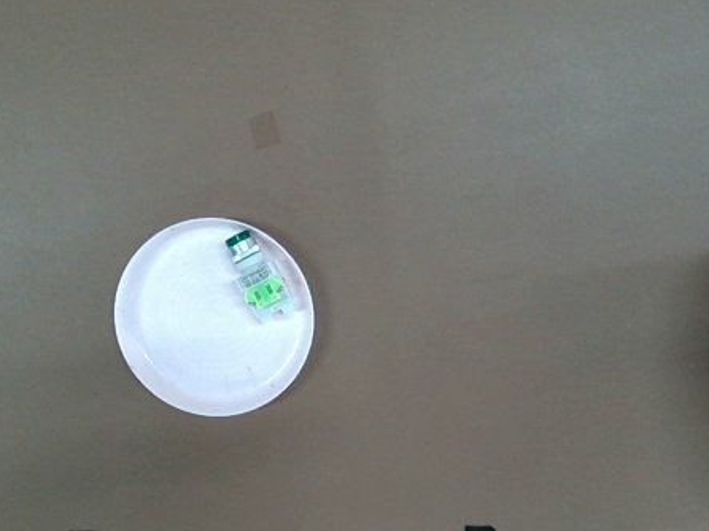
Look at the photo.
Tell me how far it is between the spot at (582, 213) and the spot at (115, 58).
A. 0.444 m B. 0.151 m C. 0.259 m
A
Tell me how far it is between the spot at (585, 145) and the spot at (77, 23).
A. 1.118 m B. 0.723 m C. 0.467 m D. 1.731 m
C
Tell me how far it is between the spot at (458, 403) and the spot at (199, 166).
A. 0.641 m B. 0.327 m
B
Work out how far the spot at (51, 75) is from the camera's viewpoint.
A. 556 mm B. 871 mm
A
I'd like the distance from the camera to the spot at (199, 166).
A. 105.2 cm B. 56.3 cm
B
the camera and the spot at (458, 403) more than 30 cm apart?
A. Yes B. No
A
